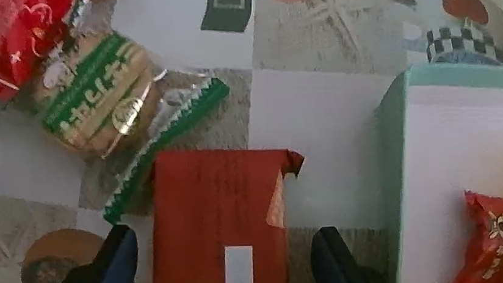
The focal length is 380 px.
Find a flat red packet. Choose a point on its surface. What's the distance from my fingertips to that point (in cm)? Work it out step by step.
Where the fingertips would meet: at (224, 236), depth: about 12.9 cm
Flat red packet: at (224, 247), depth: about 10.5 cm
Forward = object depth - fingertip depth = 10.5 - 12.9 = -2.4 cm
Right of the fingertips: about 0.0 cm
Down from the fingertips: about -0.4 cm
Distance = sqrt(forward^2 + right^2 + down^2) = sqrt((-2.4)^2 + 0.0^2 + (-0.4)^2) = 2.4 cm
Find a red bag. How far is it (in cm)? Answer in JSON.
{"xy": [19, 14], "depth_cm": 13.2}
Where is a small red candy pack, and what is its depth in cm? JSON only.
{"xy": [486, 247], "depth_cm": 10.1}
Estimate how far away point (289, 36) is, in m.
0.15
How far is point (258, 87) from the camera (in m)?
0.14
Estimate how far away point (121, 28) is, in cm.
16.2
